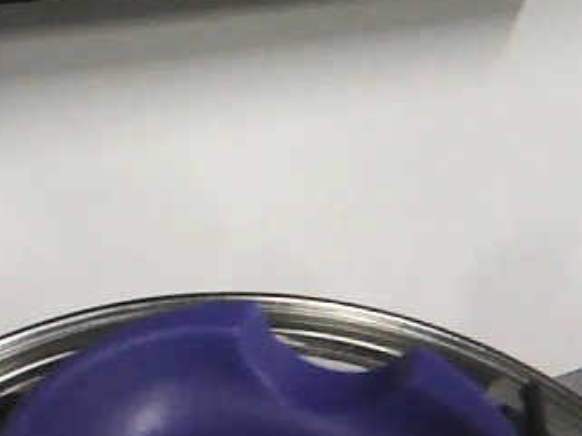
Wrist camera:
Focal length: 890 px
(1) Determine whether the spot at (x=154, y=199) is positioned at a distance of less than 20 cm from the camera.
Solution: No.
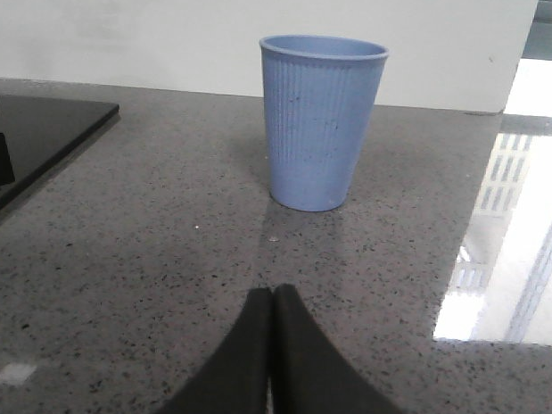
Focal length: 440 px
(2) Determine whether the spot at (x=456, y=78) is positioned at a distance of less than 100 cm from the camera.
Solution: Yes.
